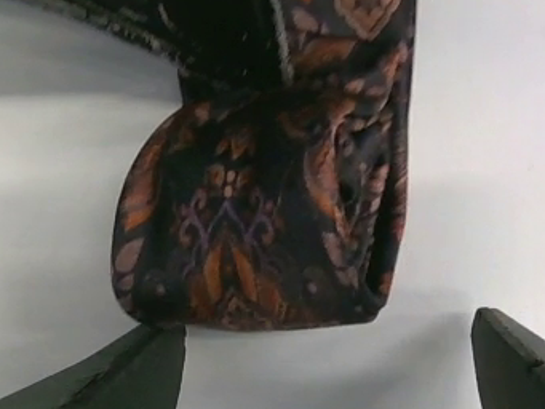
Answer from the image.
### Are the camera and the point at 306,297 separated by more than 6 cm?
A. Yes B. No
A. Yes

